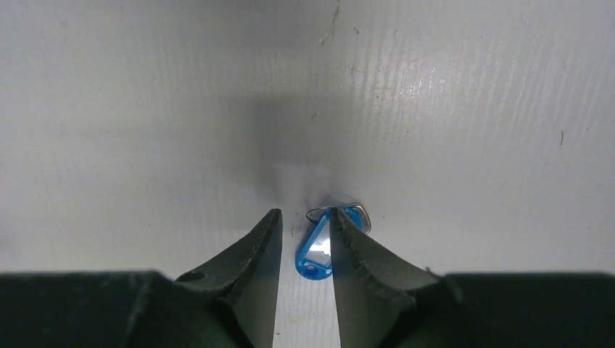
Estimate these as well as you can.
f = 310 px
From the viewpoint of this photo, the blue key near [317, 250] is 16.7 cm away.
The distance from the camera to the point at [468, 59] is 13.4 cm.
The point at [389, 53] appears at a camera distance of 13.4 cm.
